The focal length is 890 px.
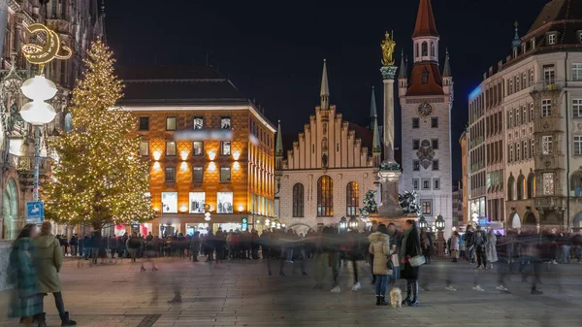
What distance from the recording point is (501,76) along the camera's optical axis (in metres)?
73.6

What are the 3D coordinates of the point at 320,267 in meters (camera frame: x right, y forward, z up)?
(0.74, 22.31, -2.61)

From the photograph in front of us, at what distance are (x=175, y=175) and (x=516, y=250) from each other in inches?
2258

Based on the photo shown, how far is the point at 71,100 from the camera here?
48.6 m

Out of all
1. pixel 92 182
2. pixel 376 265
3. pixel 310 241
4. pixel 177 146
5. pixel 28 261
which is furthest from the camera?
pixel 177 146

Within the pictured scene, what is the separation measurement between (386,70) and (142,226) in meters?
27.0

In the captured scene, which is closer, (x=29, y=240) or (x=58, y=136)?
(x=29, y=240)

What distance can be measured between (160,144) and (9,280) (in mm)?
65391

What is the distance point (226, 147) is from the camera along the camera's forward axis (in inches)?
3039

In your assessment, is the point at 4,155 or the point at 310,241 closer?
the point at 310,241

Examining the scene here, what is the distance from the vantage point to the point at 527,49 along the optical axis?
224ft

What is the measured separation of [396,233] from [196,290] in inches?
202

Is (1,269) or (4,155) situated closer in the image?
(1,269)

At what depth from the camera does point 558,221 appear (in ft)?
206

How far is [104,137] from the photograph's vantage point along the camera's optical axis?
4509cm

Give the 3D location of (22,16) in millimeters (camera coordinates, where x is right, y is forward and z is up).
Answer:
(-13094, 43281, 7151)

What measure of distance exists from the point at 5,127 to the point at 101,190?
21.9 feet

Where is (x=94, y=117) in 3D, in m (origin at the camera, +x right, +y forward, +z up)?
(-10.14, 45.78, 2.35)

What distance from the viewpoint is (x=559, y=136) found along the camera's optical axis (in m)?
62.6

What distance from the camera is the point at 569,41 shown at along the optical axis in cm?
6391

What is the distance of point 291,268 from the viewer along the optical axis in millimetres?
34000

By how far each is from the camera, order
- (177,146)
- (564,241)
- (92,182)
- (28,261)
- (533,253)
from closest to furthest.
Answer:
1. (28,261)
2. (533,253)
3. (564,241)
4. (92,182)
5. (177,146)

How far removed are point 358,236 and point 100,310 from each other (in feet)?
35.2
